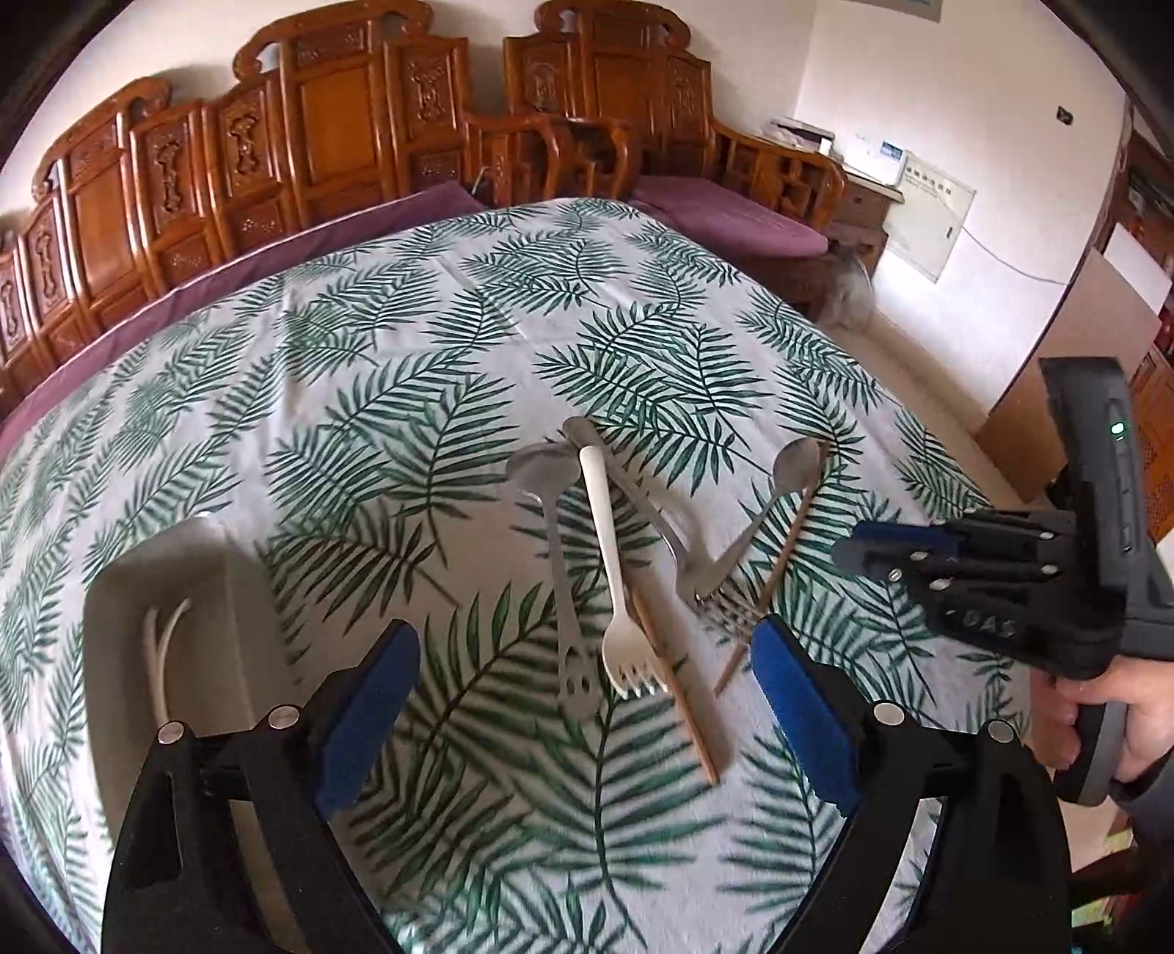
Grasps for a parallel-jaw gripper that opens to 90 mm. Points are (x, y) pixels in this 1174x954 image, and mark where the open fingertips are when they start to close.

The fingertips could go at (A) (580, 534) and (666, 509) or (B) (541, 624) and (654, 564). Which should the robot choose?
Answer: A

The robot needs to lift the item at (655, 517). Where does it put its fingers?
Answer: [[564, 538], [661, 488]]

